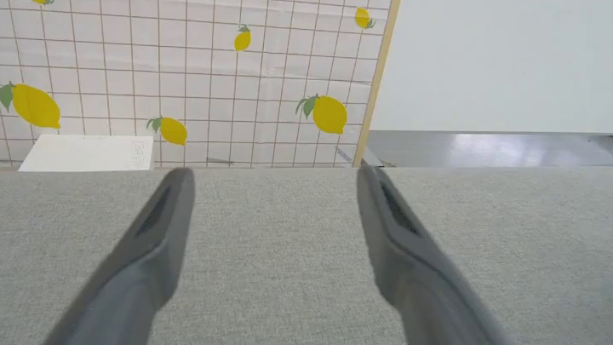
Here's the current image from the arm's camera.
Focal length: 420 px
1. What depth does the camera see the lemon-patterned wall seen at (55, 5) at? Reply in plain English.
The depth of the lemon-patterned wall seen at (55, 5) is 66.2 cm.
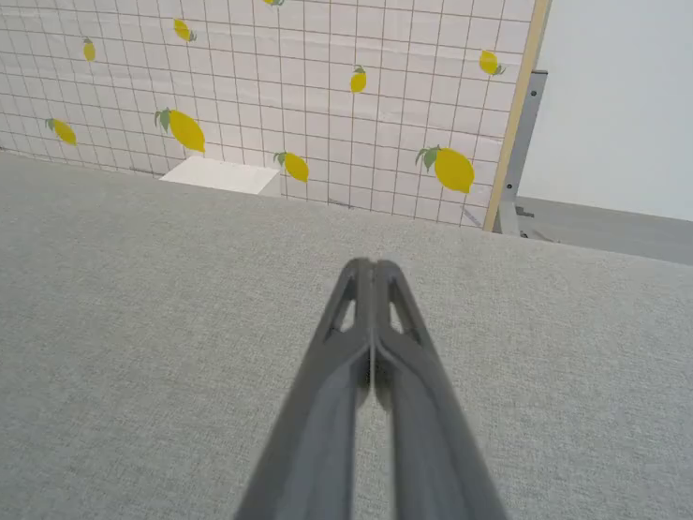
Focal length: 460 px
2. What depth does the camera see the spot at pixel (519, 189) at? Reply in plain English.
The depth of the spot at pixel (519, 189) is 108.1 cm.
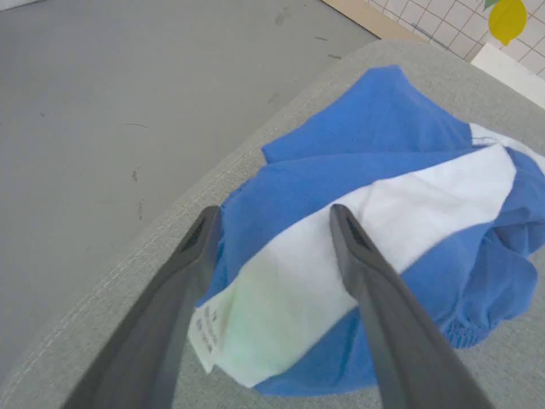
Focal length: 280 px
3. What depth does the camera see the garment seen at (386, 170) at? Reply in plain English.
The depth of the garment seen at (386, 170) is 13.4 cm.
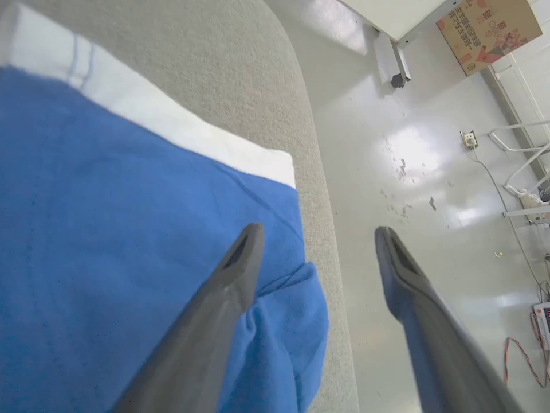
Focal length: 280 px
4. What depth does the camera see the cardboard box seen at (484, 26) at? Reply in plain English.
The depth of the cardboard box seen at (484, 26) is 168.6 cm.
